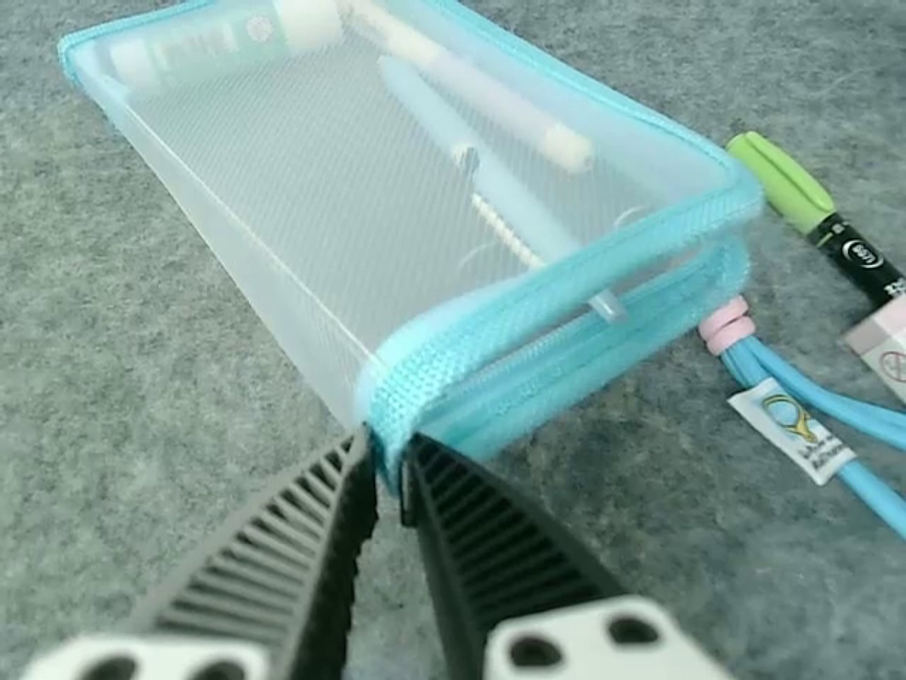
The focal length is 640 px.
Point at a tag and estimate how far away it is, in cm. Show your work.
Position in the image: (772, 411)
Endpoints: (775, 447), (807, 412)
Size in the image = sqrt((807 - 775)**2 + (447 - 412)**2) = 47 px
Actual size ~ 1.2 cm
Depth = focal length * actual size / size in the image = 640 * 1.2 / 47 = 16.3 cm
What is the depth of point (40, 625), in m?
0.162
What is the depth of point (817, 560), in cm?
15.6
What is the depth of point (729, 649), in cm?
15.1
